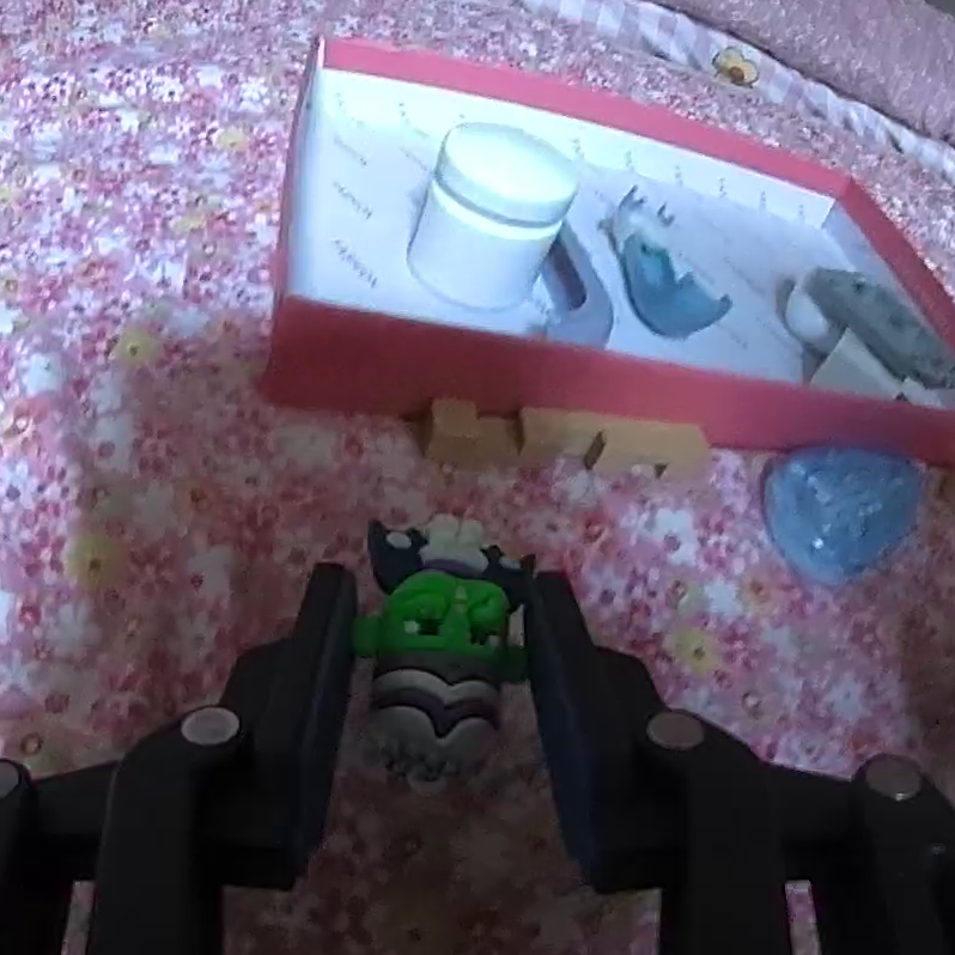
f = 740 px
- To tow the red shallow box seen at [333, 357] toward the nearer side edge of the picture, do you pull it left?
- Yes
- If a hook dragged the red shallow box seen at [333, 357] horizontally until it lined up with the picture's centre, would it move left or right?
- Right
